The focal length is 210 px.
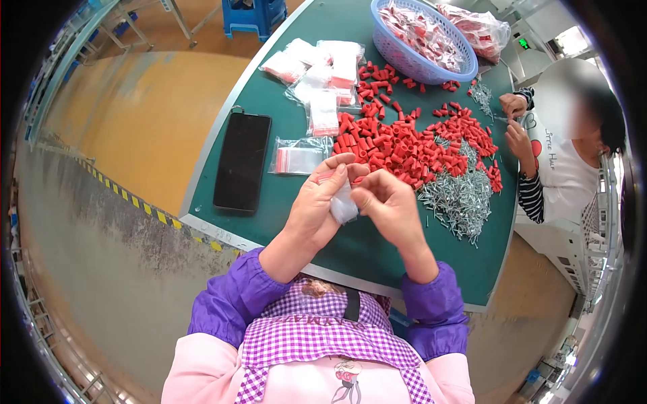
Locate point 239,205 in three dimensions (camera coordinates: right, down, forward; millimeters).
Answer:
(-130, -9, 308)

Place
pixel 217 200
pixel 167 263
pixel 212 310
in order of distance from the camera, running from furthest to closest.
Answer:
pixel 167 263 → pixel 217 200 → pixel 212 310

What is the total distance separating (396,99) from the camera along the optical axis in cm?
37.0

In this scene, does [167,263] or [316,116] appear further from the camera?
[167,263]

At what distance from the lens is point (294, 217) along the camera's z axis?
255mm

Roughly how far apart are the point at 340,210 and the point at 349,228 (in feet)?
0.21

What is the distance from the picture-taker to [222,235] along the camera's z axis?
31.7cm

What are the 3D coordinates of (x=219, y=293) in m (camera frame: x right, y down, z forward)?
(-0.153, 0.122, 0.262)

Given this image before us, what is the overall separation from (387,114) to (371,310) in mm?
362

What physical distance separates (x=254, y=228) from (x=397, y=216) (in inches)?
8.70

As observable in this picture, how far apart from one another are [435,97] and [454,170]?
19.0 centimetres

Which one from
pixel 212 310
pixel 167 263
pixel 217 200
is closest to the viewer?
pixel 212 310

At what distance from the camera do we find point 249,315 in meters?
0.26

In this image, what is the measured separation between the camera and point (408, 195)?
247mm

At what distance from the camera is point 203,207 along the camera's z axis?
1.022 ft

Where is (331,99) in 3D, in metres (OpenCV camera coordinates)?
(0.015, -0.196, 0.326)

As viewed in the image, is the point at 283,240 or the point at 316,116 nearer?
the point at 283,240

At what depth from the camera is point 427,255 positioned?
25.2 centimetres

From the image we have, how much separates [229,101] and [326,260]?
1.104 feet

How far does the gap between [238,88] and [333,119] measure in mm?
191

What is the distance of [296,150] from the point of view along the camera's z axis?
323 mm

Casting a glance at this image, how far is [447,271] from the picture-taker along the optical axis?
26.4 cm
